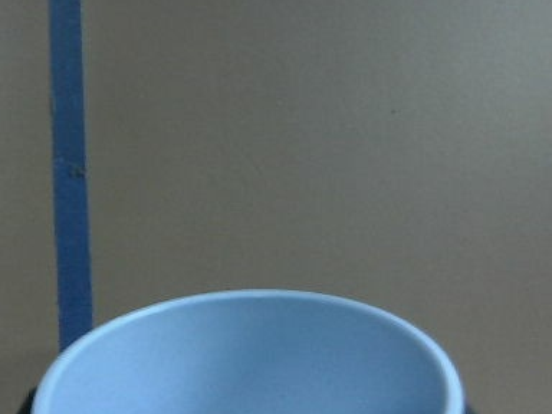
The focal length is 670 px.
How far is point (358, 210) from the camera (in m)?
0.215
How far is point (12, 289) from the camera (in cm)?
19.4
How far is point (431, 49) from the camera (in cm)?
22.6
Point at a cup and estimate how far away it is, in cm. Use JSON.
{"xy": [256, 400], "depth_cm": 16.1}
